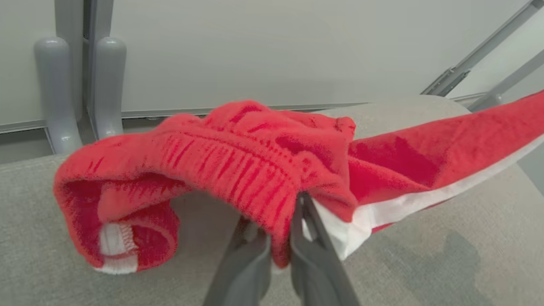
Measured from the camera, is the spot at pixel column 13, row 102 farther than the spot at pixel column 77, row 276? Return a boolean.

true

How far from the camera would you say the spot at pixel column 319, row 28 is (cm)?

59.3 centimeters

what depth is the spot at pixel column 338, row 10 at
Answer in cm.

57.1 centimeters

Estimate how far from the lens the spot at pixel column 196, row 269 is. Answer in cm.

22.4 centimeters

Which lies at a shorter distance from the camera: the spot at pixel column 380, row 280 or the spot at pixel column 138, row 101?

the spot at pixel column 380, row 280

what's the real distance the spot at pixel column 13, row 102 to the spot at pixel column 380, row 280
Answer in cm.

50.2 centimeters

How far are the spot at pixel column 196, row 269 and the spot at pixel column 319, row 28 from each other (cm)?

49.3 centimeters

